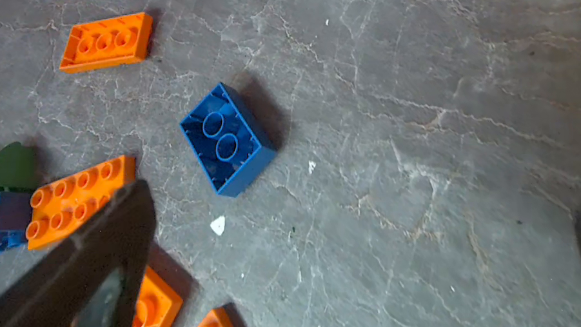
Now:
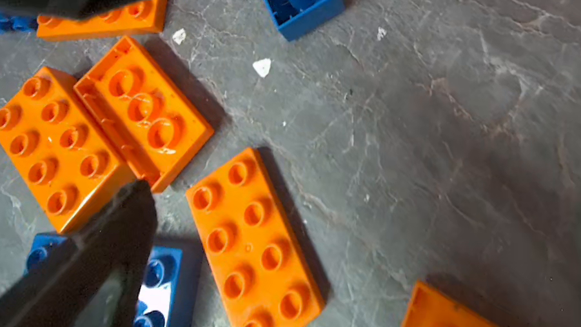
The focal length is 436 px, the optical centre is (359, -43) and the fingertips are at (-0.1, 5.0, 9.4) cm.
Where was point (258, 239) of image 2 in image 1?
out of view
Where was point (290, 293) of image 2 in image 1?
out of view
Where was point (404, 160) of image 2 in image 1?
[345, 283]
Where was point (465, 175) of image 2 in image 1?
[397, 284]
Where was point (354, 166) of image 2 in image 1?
[305, 300]
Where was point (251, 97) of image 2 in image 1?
[212, 257]
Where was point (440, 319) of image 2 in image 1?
out of view
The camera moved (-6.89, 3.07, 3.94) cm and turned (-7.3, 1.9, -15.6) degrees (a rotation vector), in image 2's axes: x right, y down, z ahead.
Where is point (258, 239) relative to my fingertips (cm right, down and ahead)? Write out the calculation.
Match in image 1: out of view, so can't triangulate
Estimated depth ≈ 17.2 cm
Right of the camera ≈ -4.0 cm
Down from the camera ≈ 10.4 cm
From the fingertips = (right, down, depth) - fingertips = (-4.0, 10.4, 17.2) - (-0.1, 5.0, 9.4) = (-3.9, 5.4, 7.8) cm
If I closed now, would that point be between the fingertips? no
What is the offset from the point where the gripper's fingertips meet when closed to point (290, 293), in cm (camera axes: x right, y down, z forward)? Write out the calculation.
Match in image 1: out of view, so can't triangulate
Estimated depth ≈ 16.0 cm
Right of the camera ≈ -2.5 cm
Down from the camera ≈ 11.5 cm
From the fingertips = (right, down, depth) - fingertips = (-2.5, 11.5, 16.0) - (-0.1, 5.0, 9.4) = (-2.4, 6.5, 6.6) cm
If I closed now, would that point be between the fingertips? no
